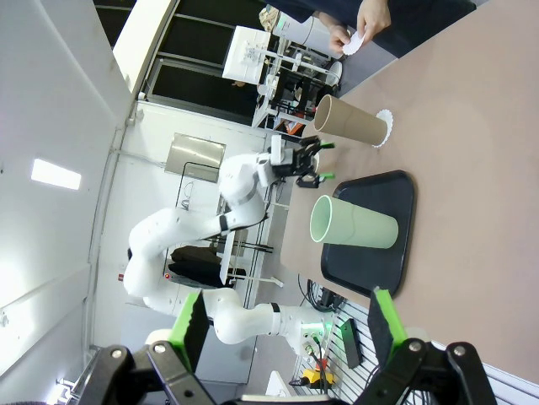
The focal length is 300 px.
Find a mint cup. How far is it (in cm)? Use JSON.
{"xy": [339, 223], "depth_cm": 51.0}
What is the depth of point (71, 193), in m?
2.803
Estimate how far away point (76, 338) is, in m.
3.279
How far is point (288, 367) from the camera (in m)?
2.896
